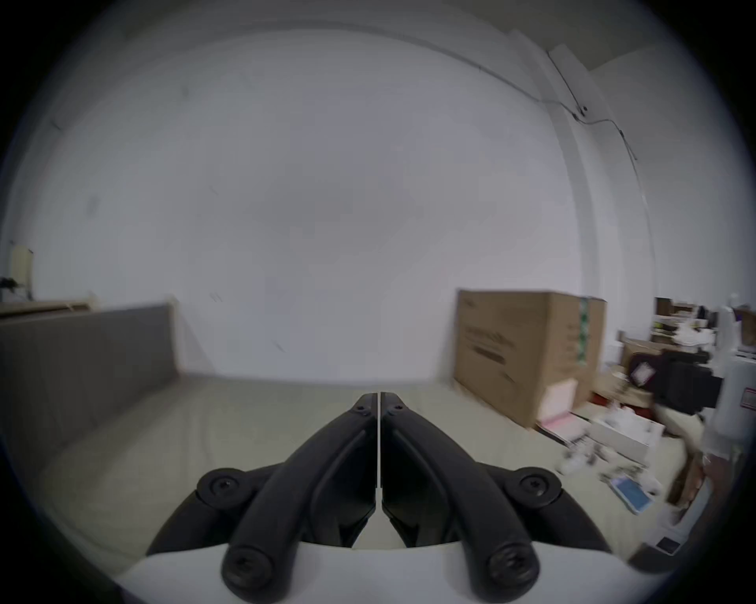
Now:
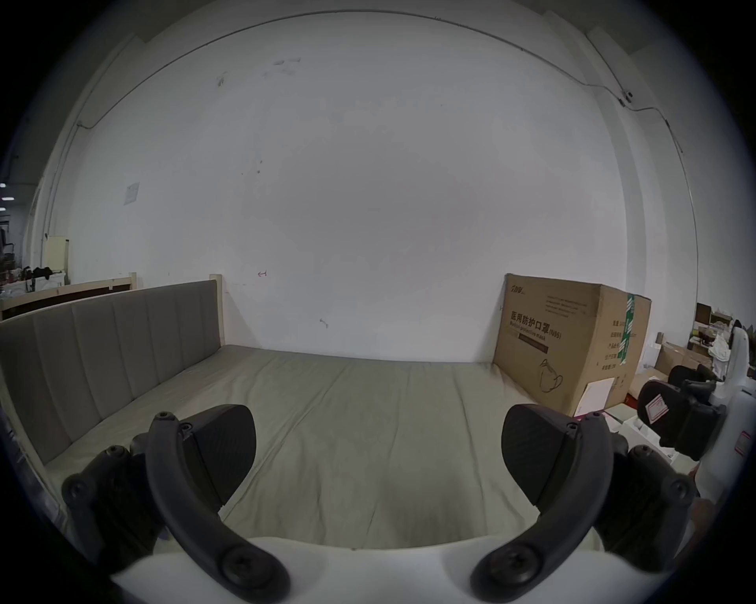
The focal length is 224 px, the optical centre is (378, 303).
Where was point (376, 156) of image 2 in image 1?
[328, 180]
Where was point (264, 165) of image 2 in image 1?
[220, 187]
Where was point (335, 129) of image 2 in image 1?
[290, 152]
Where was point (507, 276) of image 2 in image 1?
[459, 292]
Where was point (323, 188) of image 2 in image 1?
[276, 212]
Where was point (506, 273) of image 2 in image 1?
[458, 288]
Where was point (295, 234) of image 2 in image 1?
[248, 258]
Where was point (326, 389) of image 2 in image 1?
[283, 414]
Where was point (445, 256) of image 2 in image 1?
[397, 276]
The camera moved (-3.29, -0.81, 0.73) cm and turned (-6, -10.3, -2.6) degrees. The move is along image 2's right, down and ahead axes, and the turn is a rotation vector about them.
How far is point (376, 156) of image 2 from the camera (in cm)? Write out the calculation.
In image 1: (328, 180)
Lens distortion: too large to triangulate
Depth by eye: about 96.4 cm
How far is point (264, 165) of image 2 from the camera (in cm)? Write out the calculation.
In image 1: (220, 187)
Lens distortion: too large to triangulate
Depth by eye: about 93.9 cm
